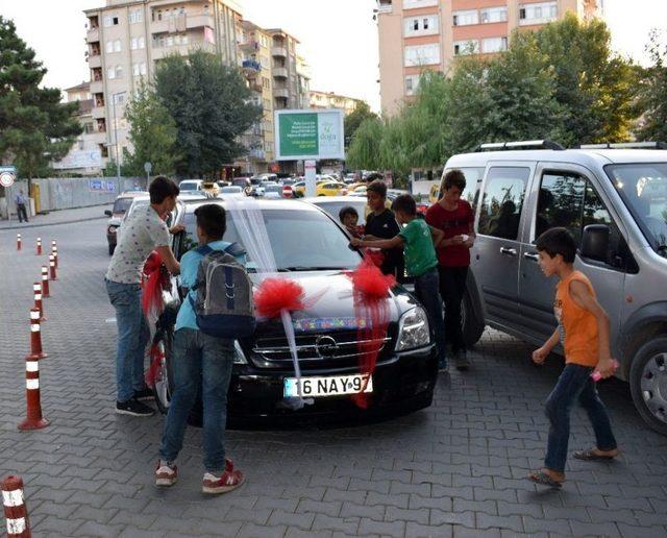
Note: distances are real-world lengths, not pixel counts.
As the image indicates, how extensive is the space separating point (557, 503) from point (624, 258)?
214 centimetres

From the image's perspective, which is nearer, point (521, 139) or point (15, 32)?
point (521, 139)

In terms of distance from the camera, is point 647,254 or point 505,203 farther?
point 505,203

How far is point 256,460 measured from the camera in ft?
16.8

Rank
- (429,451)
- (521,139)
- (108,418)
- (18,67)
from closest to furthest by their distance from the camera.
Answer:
(429,451) → (108,418) → (521,139) → (18,67)

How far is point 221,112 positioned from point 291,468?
65.8m

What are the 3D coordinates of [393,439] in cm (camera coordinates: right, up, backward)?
(42, -120, -549)

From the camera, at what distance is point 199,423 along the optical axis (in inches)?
214

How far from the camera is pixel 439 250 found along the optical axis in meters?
7.31

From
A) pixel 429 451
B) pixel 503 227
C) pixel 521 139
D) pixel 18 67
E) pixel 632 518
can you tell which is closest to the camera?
pixel 632 518

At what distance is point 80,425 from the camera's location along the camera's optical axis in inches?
238

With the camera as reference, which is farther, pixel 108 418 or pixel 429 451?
pixel 108 418

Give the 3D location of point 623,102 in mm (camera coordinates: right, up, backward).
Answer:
(17984, 10300, -48125)

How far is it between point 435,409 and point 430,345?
0.77m

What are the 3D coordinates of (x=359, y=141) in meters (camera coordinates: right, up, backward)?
(1.75, 8.76, -53.31)

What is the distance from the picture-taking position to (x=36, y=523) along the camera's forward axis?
4234 millimetres

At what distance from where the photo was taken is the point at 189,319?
15.0 feet

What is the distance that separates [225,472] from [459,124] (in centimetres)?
3443

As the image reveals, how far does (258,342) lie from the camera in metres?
5.18

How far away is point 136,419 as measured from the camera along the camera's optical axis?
6.18m

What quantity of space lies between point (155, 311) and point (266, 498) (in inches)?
95.2

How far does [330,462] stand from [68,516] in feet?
5.38

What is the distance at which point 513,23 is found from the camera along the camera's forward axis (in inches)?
2867
